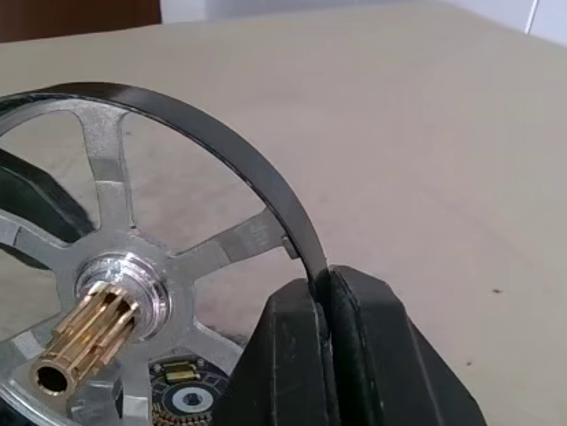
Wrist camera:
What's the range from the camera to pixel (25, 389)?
~11.5 centimeters

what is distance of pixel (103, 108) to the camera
~8.9 centimeters

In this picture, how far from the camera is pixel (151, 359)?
~10.7 centimeters

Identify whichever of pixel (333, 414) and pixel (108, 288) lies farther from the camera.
pixel (108, 288)

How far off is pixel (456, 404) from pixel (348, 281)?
~2.5 centimeters

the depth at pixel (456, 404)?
~6.3 centimeters

